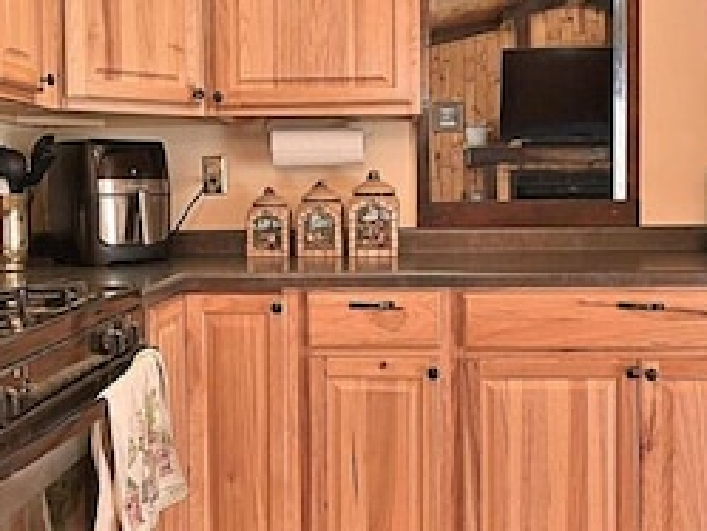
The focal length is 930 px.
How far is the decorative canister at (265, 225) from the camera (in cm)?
271.3
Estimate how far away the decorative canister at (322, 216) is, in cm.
272.3
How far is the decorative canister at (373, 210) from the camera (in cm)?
269.5
